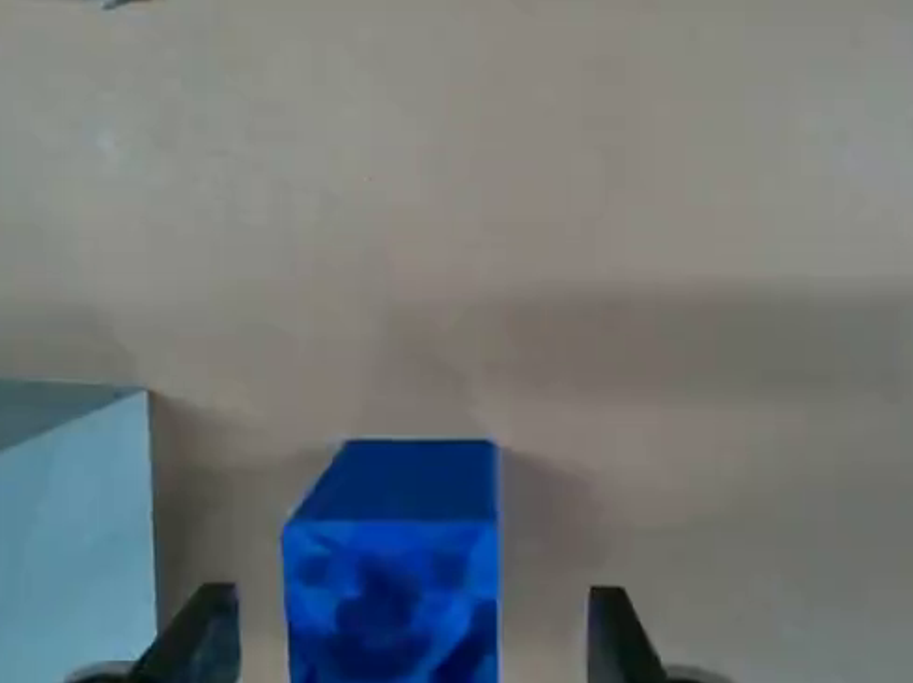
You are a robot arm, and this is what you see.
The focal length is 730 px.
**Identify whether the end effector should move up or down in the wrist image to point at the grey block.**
up

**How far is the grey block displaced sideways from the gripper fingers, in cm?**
left by 8.8 cm

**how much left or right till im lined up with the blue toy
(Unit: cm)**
left by 0.4 cm

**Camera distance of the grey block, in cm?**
15.4 cm

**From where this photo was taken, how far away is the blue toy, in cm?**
14.4 cm

